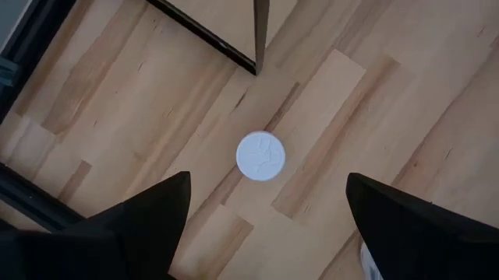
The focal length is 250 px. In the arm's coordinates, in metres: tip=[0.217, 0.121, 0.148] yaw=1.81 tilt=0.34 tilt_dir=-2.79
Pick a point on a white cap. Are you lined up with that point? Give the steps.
White cap: at (260, 154)
Going straight down, the gripper lands at: (269, 166)
Offset right in the picture ≈ -0.006 m
Offset up in the picture ≈ 0.009 m
Picture right, in the arm's axes = (cos(yaw), sin(yaw)) = (cos(1.81), sin(1.81)) = (-0.237, 0.972)
Picture up, in the arm's axes = (-sin(yaw), cos(yaw)) = (-0.972, -0.237)
Move = offset right × picture right + offset up × picture up = -0.006 × (-0.237, 0.972) + 0.009 × (-0.972, -0.237) = (-0.007, -0.008) m
Target = tip + move = (0.217, 0.121) + (-0.007, -0.008) = (0.210, 0.113) m
Distance to move = √((-0.007)² + (-0.008)²) = 0.011 m
Lined up (within 0.02 m)? 0.011 < 0.02, so yes
